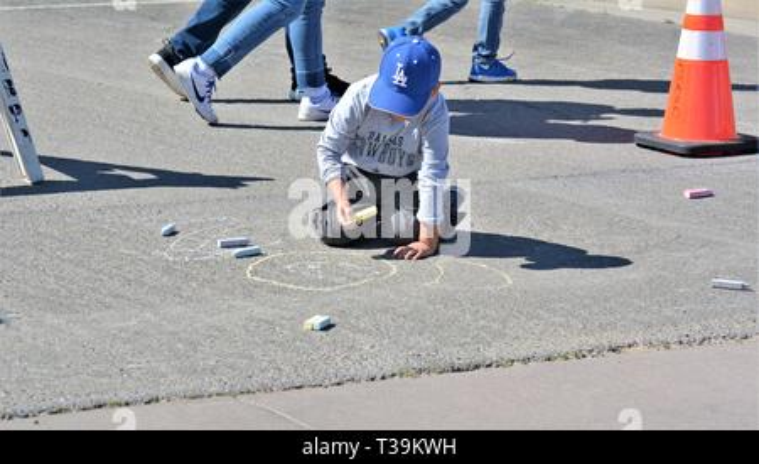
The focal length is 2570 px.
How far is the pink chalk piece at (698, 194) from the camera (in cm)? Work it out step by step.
Opposite edges: (683, 194), (713, 192)
Actual size ≈ 15.2 cm
Apparent size = √((713 - 683)² + (194 - 192)²) = 30 px
Distance = focal length · actual size / apparent size = 2570 · 15.2 / 30 = 1302.1 cm
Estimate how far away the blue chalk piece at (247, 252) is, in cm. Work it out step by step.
Opposite edges: (232, 254), (262, 249)
Actual size ≈ 12.8 cm
Apparent size = √((262 - 232)² + (254 - 249)²) = 30 px
Distance = focal length · actual size / apparent size = 2570 · 12.8 / 30 = 1096.5 cm
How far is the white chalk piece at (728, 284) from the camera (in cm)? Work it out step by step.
Opposite edges: (711, 282), (750, 286)
Actual size ≈ 15.8 cm
Apparent size = √((750 - 711)² + (286 - 282)²) = 39 px
Distance = focal length · actual size / apparent size = 2570 · 15.8 / 39 = 1041.2 cm
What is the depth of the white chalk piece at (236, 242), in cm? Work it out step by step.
Opposite edges: (216, 244), (250, 241)
Actual size ≈ 14.7 cm
Apparent size = √((250 - 216)² + (244 - 241)²) = 34 px
Distance = focal length · actual size / apparent size = 2570 · 14.7 / 34 = 1111.1 cm
